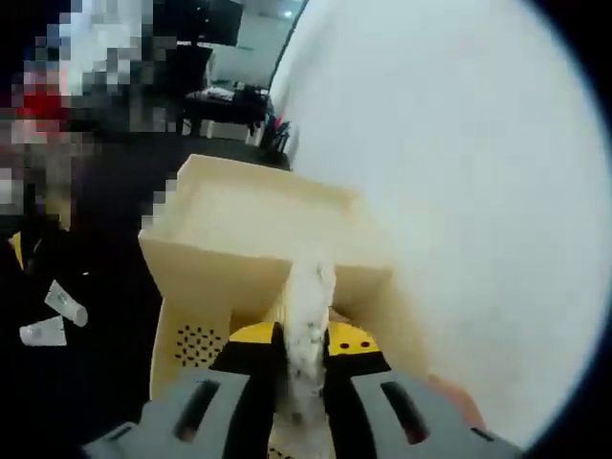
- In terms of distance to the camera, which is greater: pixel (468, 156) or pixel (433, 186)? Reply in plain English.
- Pixel (433, 186).
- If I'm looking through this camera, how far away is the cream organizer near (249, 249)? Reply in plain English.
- It's roughly 13.4 cm from the lens.
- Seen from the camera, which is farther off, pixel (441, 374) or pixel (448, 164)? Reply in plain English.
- The farther one is pixel (448, 164).
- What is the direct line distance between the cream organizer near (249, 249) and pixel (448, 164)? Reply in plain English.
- My estimate is 19.7 cm.
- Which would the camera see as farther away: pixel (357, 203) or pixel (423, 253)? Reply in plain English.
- It would be pixel (357, 203).
